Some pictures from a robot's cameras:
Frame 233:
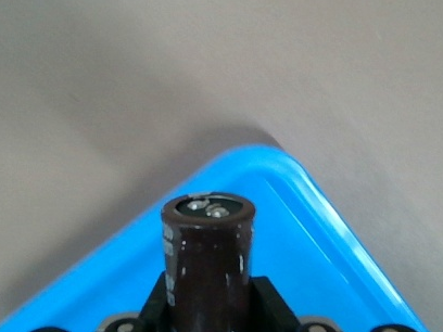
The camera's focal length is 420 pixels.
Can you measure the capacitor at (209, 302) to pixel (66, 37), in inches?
Close to 7.8 in.
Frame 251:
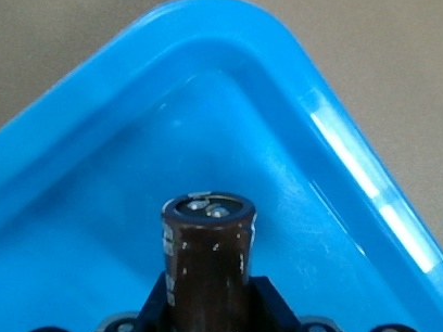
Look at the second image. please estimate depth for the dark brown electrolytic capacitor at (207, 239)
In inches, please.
I'd say 4.7 in.
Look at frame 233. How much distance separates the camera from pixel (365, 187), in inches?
Around 10.9 in.
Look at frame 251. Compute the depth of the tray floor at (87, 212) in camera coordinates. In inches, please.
Roughly 6.7 in from the viewpoint.
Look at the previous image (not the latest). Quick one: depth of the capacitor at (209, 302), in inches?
I'd say 4.9 in.
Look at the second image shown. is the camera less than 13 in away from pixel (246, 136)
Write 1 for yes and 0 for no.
1
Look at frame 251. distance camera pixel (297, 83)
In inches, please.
It's roughly 5.4 in from the lens.
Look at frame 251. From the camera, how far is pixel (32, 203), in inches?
It's 6.7 in away.
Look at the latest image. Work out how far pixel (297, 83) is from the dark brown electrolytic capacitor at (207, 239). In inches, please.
Approximately 2.3 in.
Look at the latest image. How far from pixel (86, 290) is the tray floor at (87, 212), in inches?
Around 1.3 in.
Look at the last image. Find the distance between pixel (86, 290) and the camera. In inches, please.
Somewhere near 7.0 in.
